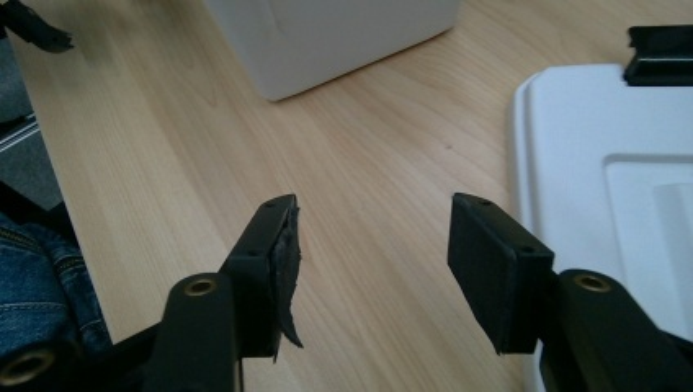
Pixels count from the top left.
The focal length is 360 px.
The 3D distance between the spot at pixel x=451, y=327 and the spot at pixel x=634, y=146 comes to 133 mm.
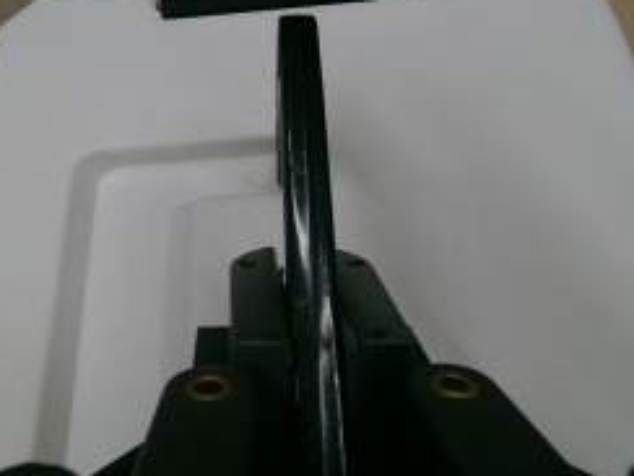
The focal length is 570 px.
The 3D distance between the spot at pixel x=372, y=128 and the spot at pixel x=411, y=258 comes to 43 mm.
